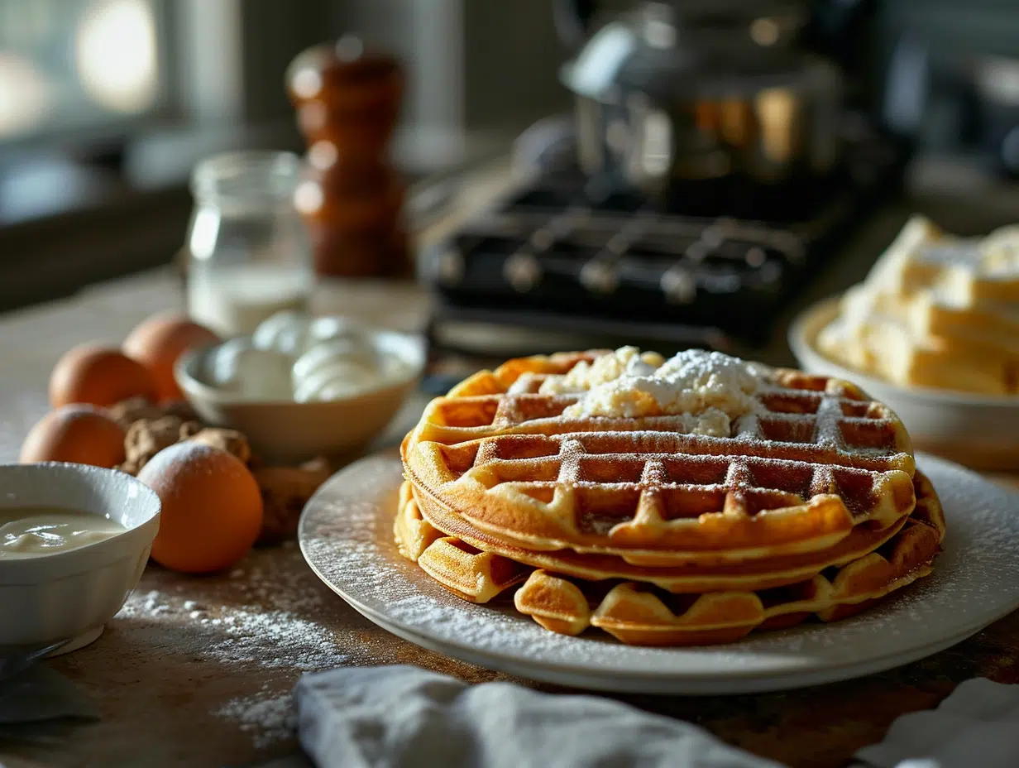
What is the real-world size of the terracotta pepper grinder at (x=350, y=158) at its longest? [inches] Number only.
5.6
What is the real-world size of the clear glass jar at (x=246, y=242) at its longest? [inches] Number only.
3.9
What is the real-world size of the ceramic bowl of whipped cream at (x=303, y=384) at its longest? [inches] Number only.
4.2
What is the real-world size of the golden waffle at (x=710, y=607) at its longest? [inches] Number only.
6.8
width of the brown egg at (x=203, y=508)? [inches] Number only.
1.6
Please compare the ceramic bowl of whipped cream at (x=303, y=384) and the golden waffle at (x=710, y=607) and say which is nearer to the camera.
golden waffle
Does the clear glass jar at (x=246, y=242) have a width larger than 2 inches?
Yes
